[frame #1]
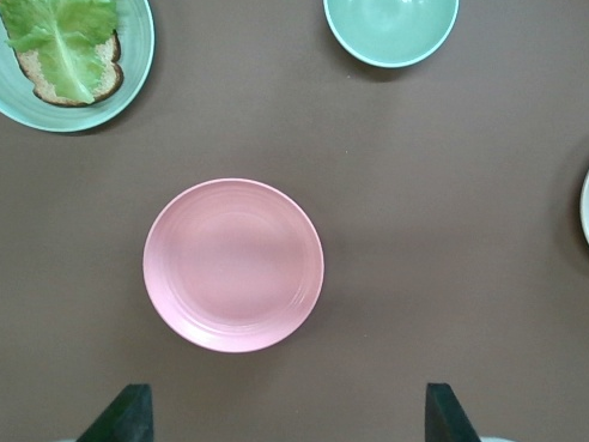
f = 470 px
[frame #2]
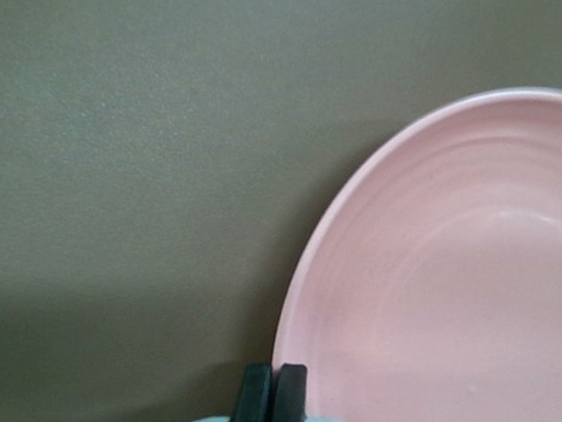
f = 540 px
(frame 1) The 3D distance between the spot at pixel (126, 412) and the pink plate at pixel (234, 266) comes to 0.409 meters.
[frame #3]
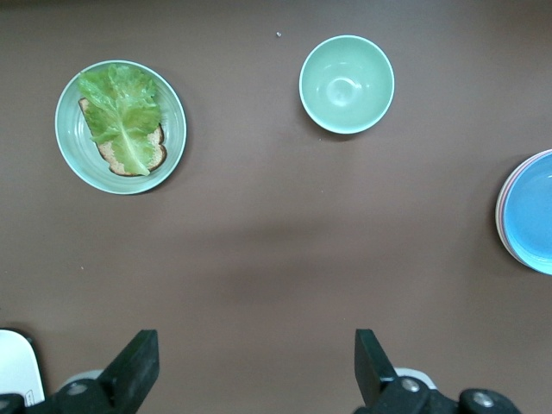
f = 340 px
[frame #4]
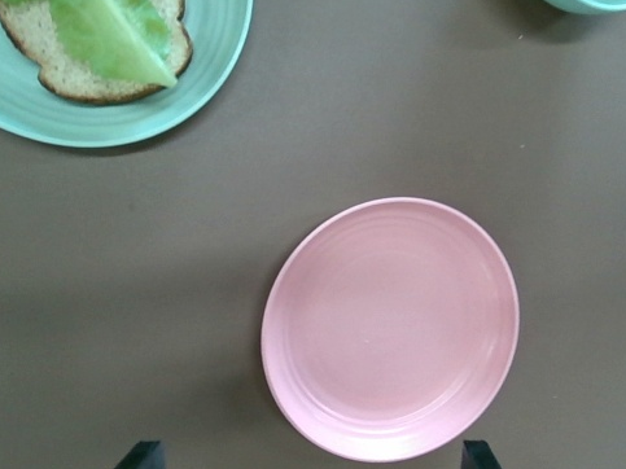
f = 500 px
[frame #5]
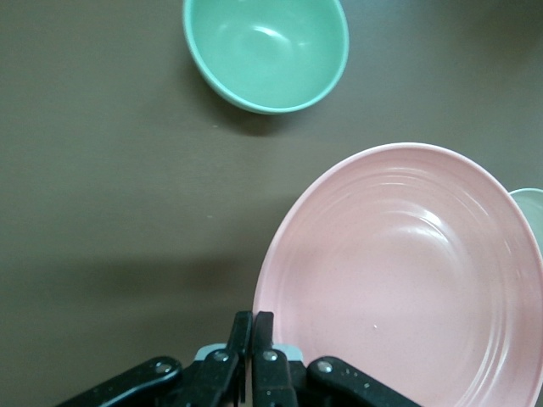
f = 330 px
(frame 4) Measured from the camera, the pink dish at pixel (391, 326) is 0.382 meters away.
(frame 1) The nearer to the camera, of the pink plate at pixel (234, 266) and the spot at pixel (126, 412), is the spot at pixel (126, 412).
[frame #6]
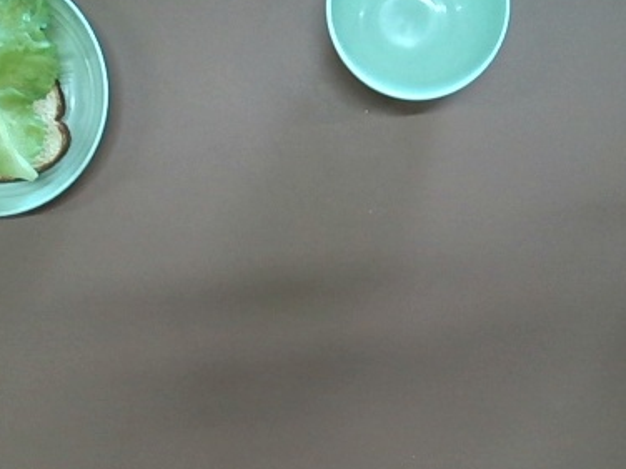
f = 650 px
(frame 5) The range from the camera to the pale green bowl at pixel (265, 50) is 0.297 meters.
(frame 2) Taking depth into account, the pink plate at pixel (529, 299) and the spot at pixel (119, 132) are 0.159 meters apart.
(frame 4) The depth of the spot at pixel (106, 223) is 0.335 meters.
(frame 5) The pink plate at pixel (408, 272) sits 0.201 meters from the camera.
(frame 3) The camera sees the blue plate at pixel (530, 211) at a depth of 0.539 meters.
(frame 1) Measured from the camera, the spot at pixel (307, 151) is 0.522 meters away.
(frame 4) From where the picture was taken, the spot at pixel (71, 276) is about 0.334 meters away.
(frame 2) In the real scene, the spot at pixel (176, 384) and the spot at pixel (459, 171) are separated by 0.117 meters, point to point.
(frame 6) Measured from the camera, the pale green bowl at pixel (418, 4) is 0.509 meters away.
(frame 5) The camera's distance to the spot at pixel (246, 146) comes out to 0.308 meters.
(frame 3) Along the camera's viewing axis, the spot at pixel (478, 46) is 0.513 meters out.
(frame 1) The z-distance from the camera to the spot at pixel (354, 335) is 0.556 meters.
